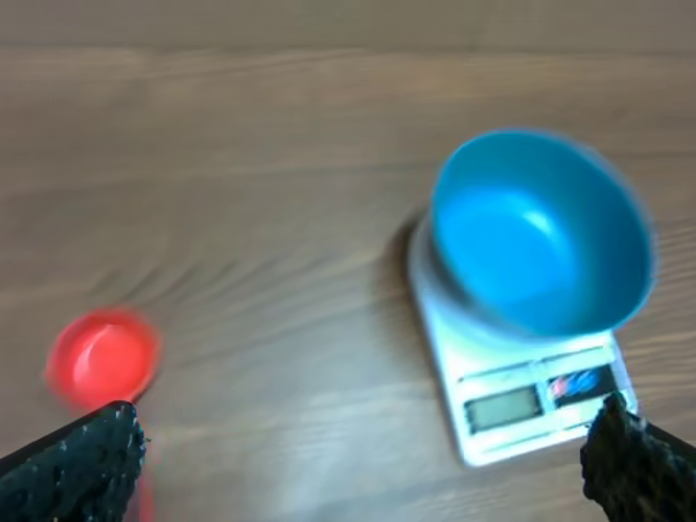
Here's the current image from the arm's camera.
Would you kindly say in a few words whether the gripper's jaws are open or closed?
They are wide open
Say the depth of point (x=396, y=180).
about 450 millimetres
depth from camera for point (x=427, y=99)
about 505 millimetres
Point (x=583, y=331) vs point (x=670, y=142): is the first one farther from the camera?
no
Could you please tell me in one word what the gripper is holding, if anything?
Nothing
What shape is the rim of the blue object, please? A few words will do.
Round, like a circle
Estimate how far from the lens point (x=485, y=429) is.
about 340 millimetres
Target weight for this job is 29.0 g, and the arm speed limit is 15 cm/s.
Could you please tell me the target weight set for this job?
29.0 g
